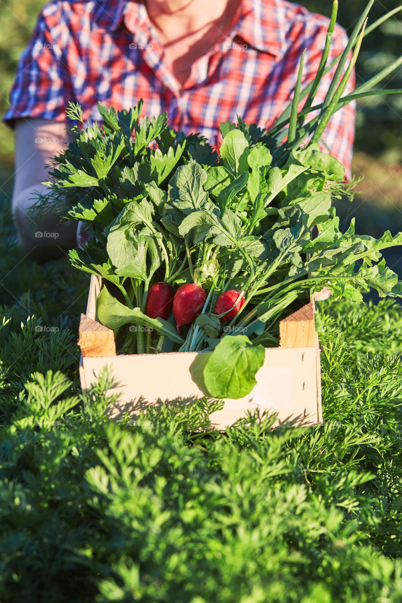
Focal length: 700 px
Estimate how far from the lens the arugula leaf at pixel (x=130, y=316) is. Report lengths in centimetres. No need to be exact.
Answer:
90 centimetres
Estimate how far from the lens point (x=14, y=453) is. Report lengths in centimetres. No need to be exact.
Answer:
78 centimetres
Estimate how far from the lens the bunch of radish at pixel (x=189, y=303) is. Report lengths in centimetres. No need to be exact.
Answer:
92 centimetres
